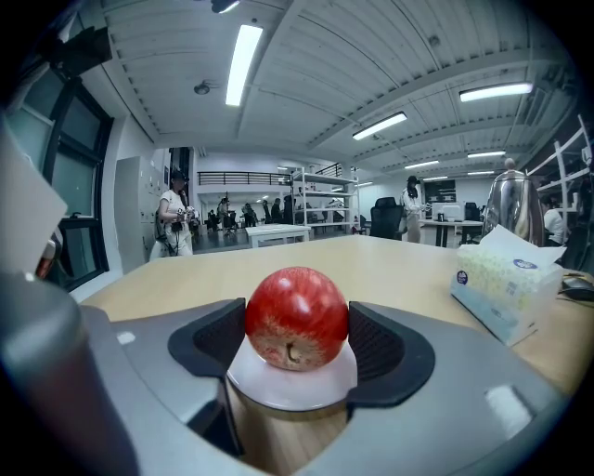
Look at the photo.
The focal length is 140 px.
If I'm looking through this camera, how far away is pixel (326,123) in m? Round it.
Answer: Approximately 2.5 m.
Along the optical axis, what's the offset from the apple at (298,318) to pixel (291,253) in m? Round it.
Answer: Approximately 0.4 m.
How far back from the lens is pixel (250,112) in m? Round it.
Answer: Approximately 2.0 m.
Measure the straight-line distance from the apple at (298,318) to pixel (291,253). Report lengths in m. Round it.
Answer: Approximately 0.4 m.
